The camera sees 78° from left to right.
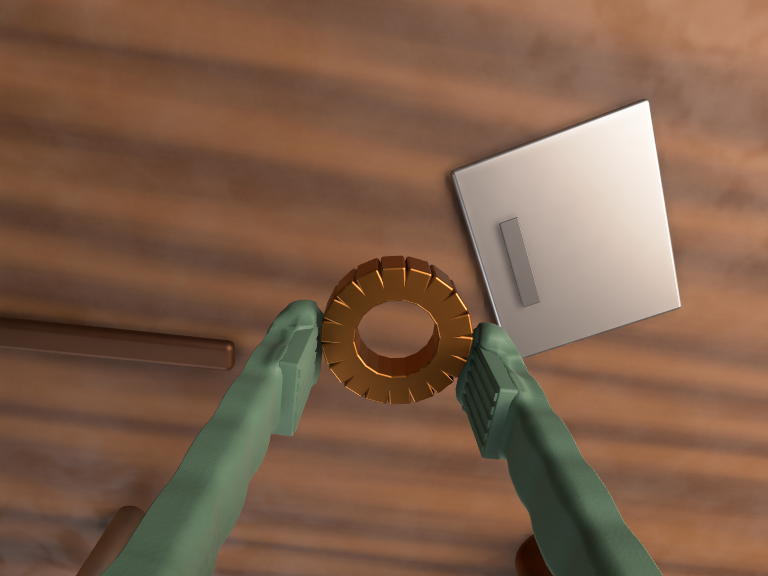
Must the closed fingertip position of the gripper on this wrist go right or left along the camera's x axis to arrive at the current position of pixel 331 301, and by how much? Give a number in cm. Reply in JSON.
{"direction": "left", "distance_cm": 2.0}

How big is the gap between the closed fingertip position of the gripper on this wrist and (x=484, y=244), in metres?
0.15

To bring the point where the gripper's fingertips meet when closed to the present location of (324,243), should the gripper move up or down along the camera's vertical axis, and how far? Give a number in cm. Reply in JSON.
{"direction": "up", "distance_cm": 5.3}

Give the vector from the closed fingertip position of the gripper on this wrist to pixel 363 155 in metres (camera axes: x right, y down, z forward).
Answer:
(-0.015, -0.104, 0.110)

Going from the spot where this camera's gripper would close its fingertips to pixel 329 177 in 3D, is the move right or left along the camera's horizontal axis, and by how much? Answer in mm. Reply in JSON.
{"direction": "left", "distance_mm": 36}

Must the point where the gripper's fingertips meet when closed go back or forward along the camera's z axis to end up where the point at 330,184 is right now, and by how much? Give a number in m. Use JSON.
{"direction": "forward", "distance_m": 0.116}

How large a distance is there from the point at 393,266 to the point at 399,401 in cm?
5.0

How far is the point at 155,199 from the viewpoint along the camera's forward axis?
29.3 cm

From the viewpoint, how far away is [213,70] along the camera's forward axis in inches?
10.55

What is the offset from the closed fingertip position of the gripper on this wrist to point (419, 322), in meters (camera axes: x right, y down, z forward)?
(0.021, -0.001, 0.149)

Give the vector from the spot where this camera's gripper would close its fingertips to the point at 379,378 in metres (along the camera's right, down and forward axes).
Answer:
(-0.005, 0.007, -0.008)

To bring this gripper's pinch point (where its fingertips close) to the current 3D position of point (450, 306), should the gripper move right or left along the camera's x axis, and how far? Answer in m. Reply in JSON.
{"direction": "right", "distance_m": 0.019}

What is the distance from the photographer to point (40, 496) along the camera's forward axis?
373 mm

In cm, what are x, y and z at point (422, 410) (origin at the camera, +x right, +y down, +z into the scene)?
(2.8, 9.0, 34.9)

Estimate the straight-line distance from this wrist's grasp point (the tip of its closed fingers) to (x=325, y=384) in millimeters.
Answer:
177

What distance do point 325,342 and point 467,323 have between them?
4.9 cm

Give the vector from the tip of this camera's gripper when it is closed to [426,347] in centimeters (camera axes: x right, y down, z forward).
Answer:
(1.3, -0.2, 0.0)

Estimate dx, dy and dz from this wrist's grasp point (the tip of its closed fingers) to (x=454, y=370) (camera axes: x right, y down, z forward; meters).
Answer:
(0.022, 0.004, -0.009)

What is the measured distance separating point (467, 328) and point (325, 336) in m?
0.05

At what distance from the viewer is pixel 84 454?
36.0 cm
